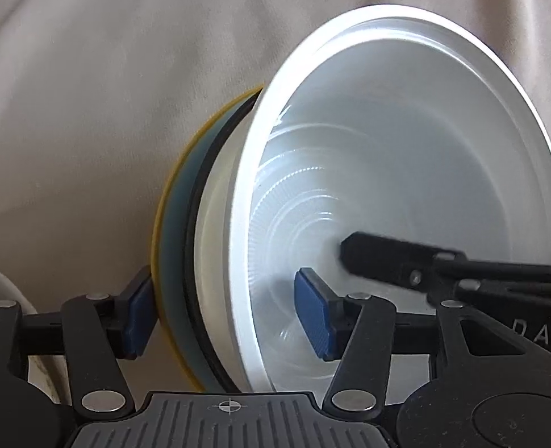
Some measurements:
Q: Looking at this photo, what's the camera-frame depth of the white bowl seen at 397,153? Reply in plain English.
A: About 15.6 cm.
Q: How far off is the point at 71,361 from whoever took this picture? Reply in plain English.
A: 7.0 cm from the camera.
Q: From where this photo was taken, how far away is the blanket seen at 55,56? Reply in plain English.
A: The depth is 24.7 cm.
